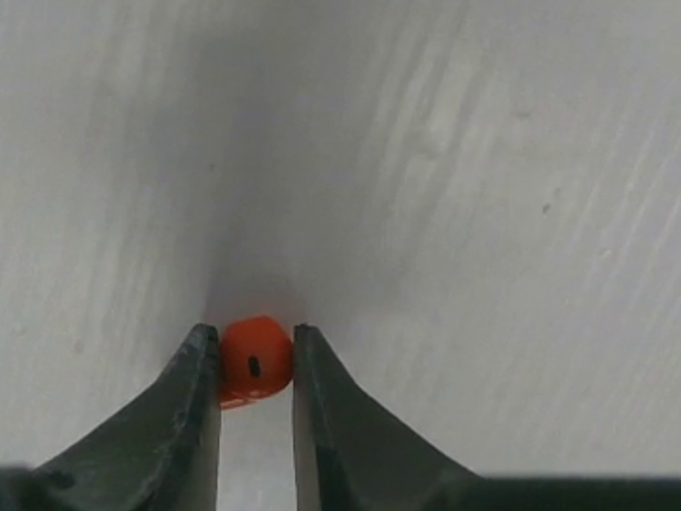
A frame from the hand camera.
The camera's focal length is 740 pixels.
Is the surface at (118, 237) at less than 7.5 cm from the camera?
no
Which is the more distant of the surface at (157, 489) and the surface at (133, 122)?
the surface at (133, 122)
is the surface at (288, 123) closer than 20 cm to the camera
yes
What is the distance between the surface at (460, 360) and the surface at (157, 489), measured point to point? In cm, please.
~10.1 cm
